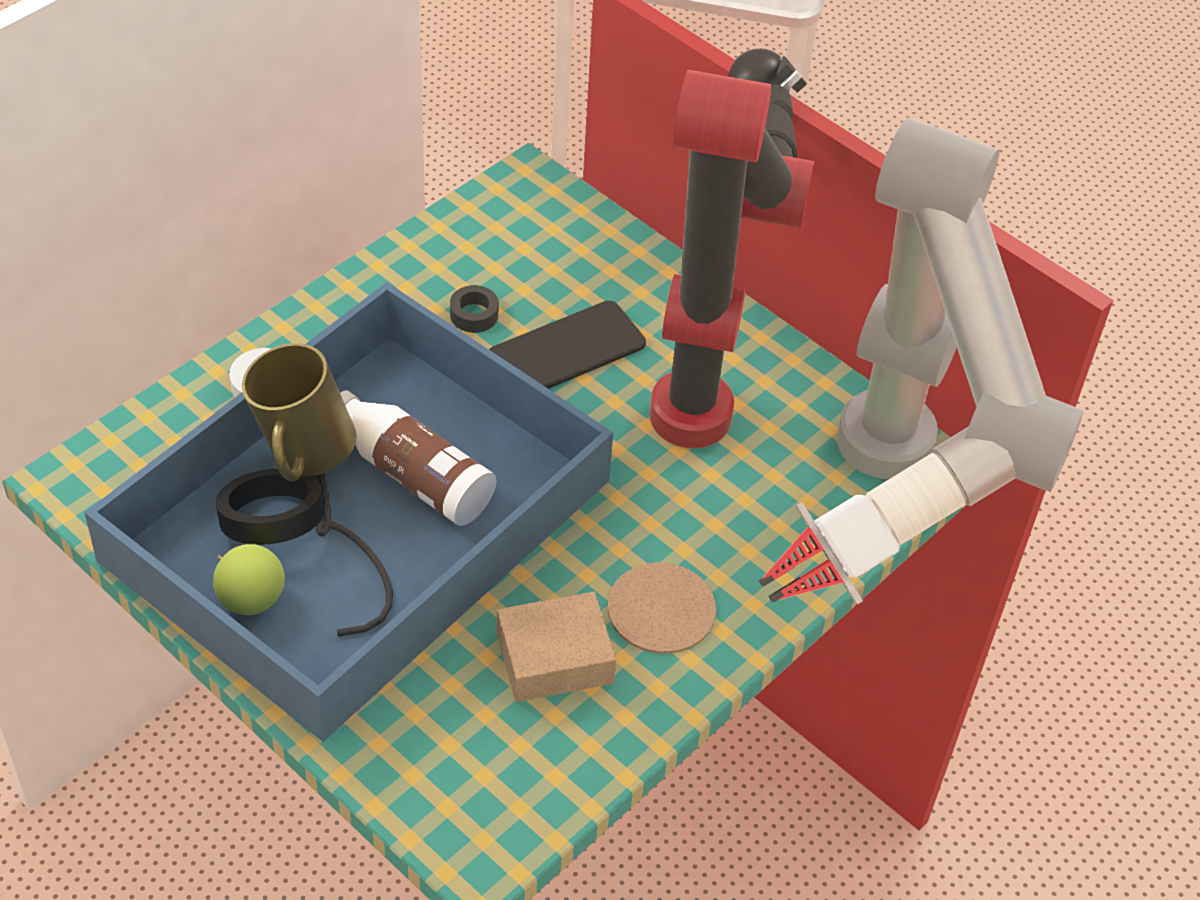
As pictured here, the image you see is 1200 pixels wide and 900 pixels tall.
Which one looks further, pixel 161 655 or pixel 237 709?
pixel 161 655

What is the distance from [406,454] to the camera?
1.910m

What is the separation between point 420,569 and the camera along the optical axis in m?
1.891

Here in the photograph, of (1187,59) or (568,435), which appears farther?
(1187,59)

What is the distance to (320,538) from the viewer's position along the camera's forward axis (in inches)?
75.15

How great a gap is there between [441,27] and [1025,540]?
6.414ft

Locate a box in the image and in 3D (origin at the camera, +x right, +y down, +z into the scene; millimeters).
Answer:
(555, 646), at (-40, 178, 1799)

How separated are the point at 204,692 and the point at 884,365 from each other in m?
1.313

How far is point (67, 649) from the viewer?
8.321ft

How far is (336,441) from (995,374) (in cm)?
63.1

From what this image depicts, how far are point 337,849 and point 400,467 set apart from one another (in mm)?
933

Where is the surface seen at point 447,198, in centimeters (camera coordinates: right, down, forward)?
(-17.0, -28.1, 222.2)

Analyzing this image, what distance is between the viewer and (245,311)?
2405mm

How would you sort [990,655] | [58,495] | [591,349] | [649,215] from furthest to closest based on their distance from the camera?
1. [990,655]
2. [649,215]
3. [591,349]
4. [58,495]

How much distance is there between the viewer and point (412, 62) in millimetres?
2367

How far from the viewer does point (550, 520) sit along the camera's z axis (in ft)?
6.266

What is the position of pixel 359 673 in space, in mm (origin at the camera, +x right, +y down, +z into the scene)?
(-212, 197, 1753)

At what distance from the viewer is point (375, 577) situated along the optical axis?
1883 mm
